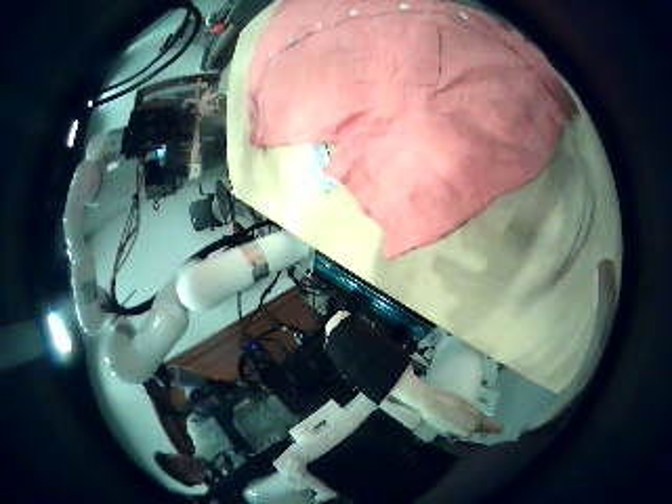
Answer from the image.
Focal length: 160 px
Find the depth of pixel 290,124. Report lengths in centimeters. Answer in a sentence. From the viewpoint of this photo, pixel 290,124 is 24.2 centimeters away.
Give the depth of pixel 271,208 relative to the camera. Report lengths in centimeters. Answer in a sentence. Along the camera's viewing axis, pixel 271,208 is 40.0 centimeters out.
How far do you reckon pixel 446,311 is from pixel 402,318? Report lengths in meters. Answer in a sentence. The 3D distance between pixel 446,311 and pixel 402,318 comes to 0.124 meters.
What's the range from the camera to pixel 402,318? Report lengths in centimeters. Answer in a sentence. Pixel 402,318 lies at roughly 29.1 centimeters from the camera.
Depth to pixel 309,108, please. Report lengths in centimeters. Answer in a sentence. In this image, the depth of pixel 309,108 is roughly 20.3 centimeters.
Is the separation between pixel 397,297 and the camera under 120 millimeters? No
